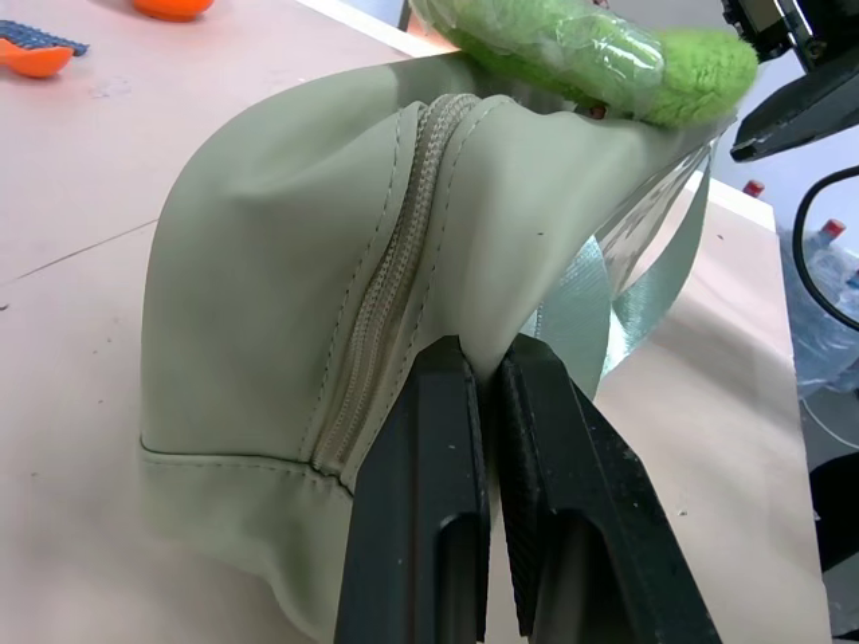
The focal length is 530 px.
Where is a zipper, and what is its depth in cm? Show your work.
Position in the image: (373, 332)
Opposite edges: (323, 470), (453, 96)
Apparent size = sqrt((453 - 323)^2 + (470 - 96)^2) = 396 px
Physical size: about 8.3 cm
Depth = focal length * physical size / apparent size = 530 * 8.3 / 396 = 11.1 cm
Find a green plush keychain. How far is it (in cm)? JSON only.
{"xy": [673, 79], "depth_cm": 10.4}
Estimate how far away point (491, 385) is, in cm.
8.4
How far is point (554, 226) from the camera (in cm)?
8.8
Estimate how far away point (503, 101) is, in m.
0.104
